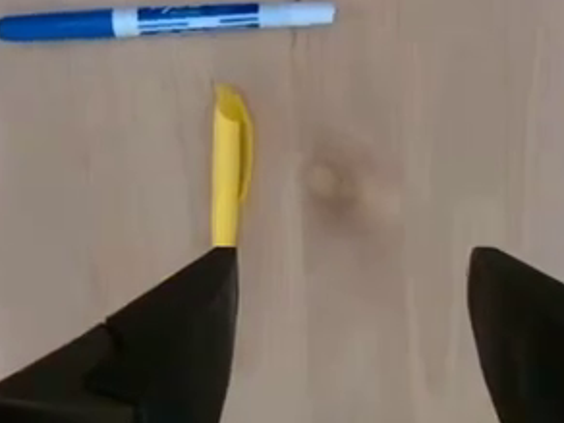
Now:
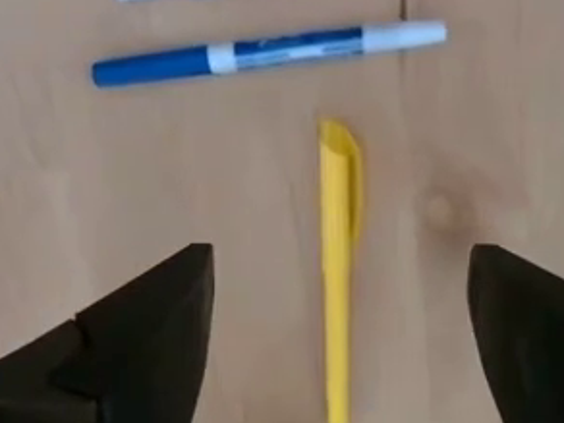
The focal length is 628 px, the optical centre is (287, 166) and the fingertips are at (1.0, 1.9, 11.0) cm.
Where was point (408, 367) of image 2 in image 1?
[290, 330]
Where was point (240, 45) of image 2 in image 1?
[144, 11]
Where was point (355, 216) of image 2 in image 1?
[244, 181]
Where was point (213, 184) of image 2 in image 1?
[110, 144]
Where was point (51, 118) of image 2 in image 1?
out of view
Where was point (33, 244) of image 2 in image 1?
out of view
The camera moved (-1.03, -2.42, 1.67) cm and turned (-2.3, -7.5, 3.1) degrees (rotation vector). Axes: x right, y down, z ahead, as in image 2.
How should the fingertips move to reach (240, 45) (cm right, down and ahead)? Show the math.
In image 1: (144, 11)
Lens distortion: small
With the camera's turn undone = (144, 11) rotated by (2.3, 7.5, -3.1) degrees = (219, -7)
Shift in y = -7 - 45 = -52 px
Pixels from centre = -7 - 166 = -173 px
Depth = (focal length * move down - pixels from centre * move ahead) / shift = (628 * (-2.42) - (-173) * 1.67) / (-52) = (-1519.76 - (-288.91)) / (-52) = -1230.85 / (-52) = 23.7 cm
Right of the camera = (x - centre x) * depth / focal length = (240 - 287) * 23.7 / 628 = -1.8 cm
Down from the camera = (y - centre y) * depth / focal length = (45 - 166) * 23.7 / 628 = -4.6 cm
From the fingertips = (right, down, depth) - fingertips = (-1.8, -4.6, 23.7) - (1.0, 1.9, 11.0) = (-2.8, -6.5, 12.7) cm
If I closed now, would that point be between the fingertips? no
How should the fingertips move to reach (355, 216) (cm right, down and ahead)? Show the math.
In image 1: (244, 181)
Lens distortion: small
With the camera's turn undone = (244, 181) rotated by (2.3, 7.5, -3.1) degrees = (326, 156)
Shift in y = 156 - 216 = -60 px
Pixels from centre = 156 - 166 = -10 px
Depth = (focal length * move down - pixels from centre * move ahead) / shift = (628 * (-2.42) - (-10) * 1.67) / (-60) = (-1519.76 - (-16.7)) / (-60) = -1503.06 / (-60) = 25.1 cm
Right of the camera = (x - centre x) * depth / focal length = (355 - 287) * 25.1 / 628 = 2.7 cm
Down from the camera = (y - centre y) * depth / focal length = (216 - 166) * 25.1 / 628 = 2.0 cm
From the fingertips = (right, down, depth) - fingertips = (2.7, 2.0, 25.1) - (1.0, 1.9, 11.0) = (1.7, 0.1, 14.1) cm
If I closed now, would that point be between the fingertips? no
